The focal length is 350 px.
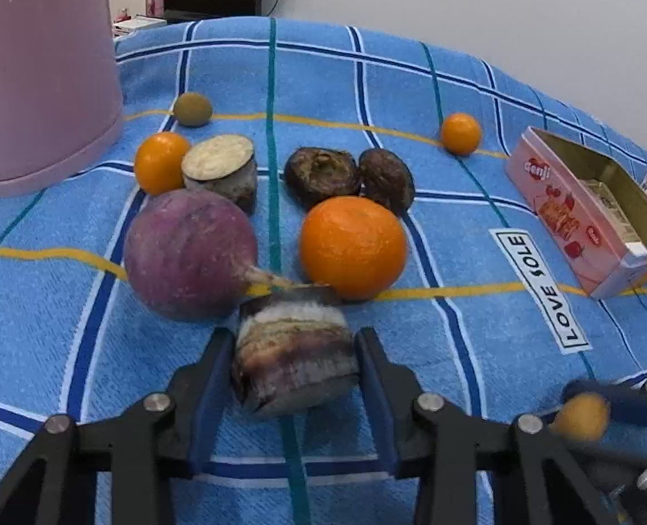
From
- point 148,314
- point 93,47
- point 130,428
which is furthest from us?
point 93,47

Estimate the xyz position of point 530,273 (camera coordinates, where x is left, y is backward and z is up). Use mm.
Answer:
(-128, -184, -8)

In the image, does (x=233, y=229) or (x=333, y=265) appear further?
(x=333, y=265)

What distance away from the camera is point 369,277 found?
135mm

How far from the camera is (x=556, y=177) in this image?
220 millimetres

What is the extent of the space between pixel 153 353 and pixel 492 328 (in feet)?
0.494

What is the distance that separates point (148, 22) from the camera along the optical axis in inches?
58.01

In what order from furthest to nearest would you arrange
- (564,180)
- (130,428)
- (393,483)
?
1. (564,180)
2. (393,483)
3. (130,428)

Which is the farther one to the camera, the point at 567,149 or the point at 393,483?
the point at 567,149

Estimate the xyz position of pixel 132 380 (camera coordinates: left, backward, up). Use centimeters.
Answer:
(6.7, -10.4, -4.3)

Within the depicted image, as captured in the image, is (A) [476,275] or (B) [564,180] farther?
(B) [564,180]

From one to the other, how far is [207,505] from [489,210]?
9.23 inches

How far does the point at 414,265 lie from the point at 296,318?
0.297ft

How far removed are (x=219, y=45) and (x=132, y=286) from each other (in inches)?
9.58

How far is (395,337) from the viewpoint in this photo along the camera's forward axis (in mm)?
142

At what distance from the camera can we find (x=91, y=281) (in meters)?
0.124

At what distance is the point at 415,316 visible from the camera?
15.0 centimetres

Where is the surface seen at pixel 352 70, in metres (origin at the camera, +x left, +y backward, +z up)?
(-0.029, -0.270, 0.170)

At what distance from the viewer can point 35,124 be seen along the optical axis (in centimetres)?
13.6

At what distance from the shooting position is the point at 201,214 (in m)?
0.106

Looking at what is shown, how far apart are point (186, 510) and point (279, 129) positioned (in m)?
0.236

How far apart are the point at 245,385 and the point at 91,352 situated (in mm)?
64

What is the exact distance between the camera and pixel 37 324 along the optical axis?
10.4cm
